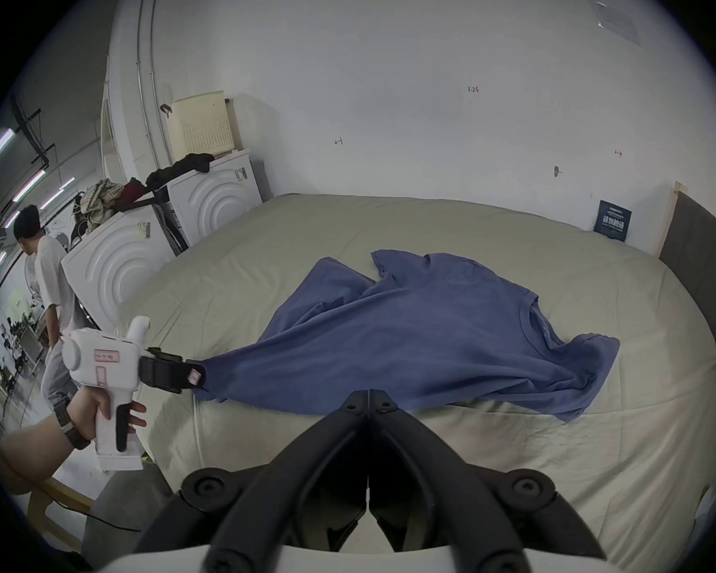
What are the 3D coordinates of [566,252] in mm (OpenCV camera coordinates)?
(573, -102, 464)

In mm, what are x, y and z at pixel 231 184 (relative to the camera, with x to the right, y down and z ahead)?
(-734, -594, 1141)

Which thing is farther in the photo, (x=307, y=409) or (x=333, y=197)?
(x=333, y=197)

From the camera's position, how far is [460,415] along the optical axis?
23.9cm

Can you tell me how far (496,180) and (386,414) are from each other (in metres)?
0.98

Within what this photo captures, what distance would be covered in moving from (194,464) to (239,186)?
1.38 m

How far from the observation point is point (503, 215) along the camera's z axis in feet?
2.26

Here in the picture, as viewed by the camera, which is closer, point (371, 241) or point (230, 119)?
point (371, 241)

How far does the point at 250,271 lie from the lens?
0.60 meters

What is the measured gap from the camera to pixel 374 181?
3.440 ft

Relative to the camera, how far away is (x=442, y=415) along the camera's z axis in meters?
0.24

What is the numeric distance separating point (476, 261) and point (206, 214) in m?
1.28

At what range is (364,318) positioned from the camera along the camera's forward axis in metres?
0.36

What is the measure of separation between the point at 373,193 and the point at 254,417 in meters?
1.06

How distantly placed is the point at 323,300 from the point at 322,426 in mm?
354

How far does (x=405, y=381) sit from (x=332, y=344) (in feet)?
0.41

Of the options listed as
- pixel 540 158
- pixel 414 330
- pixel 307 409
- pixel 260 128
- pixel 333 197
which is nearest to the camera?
pixel 307 409

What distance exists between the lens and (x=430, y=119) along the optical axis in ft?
2.45

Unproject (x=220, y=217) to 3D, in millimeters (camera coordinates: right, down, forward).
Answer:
(-783, -393, 1138)

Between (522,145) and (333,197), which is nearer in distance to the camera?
(522,145)

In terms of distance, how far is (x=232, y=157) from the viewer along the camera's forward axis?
1.09 metres

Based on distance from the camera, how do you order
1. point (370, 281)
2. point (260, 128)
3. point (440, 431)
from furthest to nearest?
point (260, 128), point (370, 281), point (440, 431)

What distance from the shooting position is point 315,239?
0.68 metres
